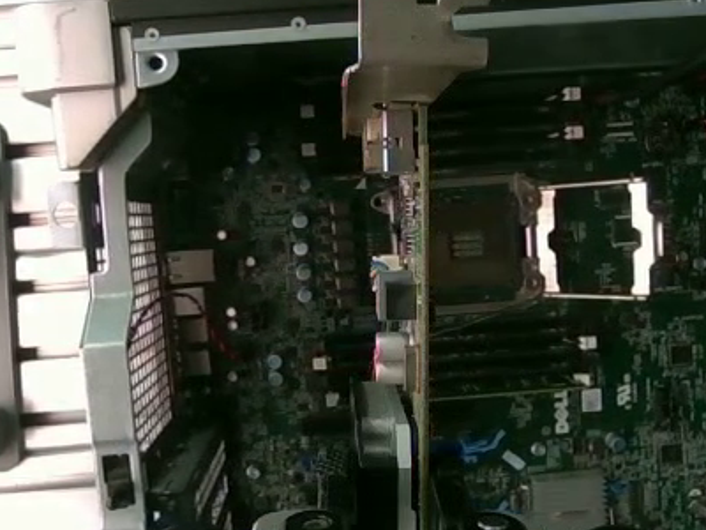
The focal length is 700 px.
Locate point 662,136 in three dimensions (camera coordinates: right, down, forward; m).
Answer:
(0.173, -0.072, 0.387)

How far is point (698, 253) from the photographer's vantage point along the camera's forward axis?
0.395m

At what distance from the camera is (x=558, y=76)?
38.0 cm

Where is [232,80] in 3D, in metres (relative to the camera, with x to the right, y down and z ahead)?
(-0.061, -0.093, 0.351)

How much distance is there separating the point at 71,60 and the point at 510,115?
9.32 inches

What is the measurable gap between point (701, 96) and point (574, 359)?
0.165 meters

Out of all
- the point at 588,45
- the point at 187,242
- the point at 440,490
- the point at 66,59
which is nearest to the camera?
the point at 440,490

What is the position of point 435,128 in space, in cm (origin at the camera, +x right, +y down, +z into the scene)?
(4.6, -7.6, 38.5)

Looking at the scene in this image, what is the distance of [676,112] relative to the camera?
0.391 metres

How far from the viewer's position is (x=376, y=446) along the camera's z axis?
14.3cm

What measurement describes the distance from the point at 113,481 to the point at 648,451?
0.304 m

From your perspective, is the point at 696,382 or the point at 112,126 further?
the point at 696,382

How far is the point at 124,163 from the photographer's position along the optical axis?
0.831ft

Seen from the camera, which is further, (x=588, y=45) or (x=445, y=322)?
(x=445, y=322)

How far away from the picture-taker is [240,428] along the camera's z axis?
39.8 centimetres

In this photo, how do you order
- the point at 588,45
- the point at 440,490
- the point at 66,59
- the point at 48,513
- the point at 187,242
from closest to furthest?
1. the point at 440,490
2. the point at 66,59
3. the point at 588,45
4. the point at 187,242
5. the point at 48,513

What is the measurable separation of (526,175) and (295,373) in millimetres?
171

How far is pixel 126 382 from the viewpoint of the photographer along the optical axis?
0.243 m

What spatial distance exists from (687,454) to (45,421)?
38.0cm

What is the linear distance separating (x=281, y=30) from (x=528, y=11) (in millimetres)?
85

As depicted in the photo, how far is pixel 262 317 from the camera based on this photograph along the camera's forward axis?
0.383 m

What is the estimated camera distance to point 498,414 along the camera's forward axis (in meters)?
0.400

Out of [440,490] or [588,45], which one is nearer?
[440,490]
